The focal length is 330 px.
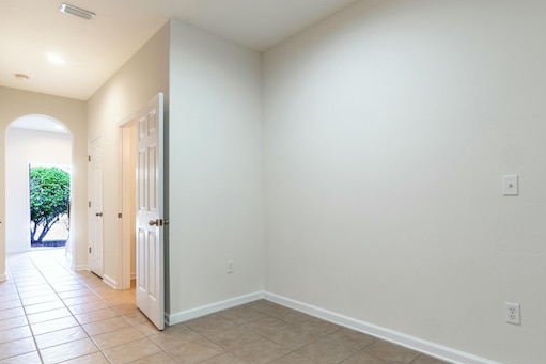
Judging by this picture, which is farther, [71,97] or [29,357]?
[71,97]

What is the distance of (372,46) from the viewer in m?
2.77

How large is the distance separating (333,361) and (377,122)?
1892 mm

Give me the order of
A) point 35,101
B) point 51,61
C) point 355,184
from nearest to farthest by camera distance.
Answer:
point 355,184 < point 51,61 < point 35,101

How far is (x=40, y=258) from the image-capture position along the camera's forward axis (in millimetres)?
6838

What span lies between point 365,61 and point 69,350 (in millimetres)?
3336

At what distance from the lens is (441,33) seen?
2.32 metres

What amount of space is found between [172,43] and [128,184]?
6.65 feet

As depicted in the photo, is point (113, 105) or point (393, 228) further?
point (113, 105)

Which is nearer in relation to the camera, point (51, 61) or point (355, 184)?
point (355, 184)

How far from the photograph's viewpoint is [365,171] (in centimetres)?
276

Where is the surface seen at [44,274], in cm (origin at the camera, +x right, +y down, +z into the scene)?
(-355, 146, 526)

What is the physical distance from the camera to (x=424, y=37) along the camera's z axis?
242 centimetres

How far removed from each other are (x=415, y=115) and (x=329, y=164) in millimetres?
908

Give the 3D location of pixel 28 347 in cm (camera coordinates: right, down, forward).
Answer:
(-191, 131, 263)

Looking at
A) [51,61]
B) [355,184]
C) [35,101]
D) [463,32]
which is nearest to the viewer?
[463,32]

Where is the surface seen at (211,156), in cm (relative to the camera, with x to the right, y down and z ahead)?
(-64, -26, 345)

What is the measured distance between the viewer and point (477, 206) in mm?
2096

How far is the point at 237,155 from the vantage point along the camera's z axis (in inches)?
145

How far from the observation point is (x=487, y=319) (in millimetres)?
2013

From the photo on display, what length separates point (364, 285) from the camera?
108 inches

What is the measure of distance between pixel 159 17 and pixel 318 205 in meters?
2.36

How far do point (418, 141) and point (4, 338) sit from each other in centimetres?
373
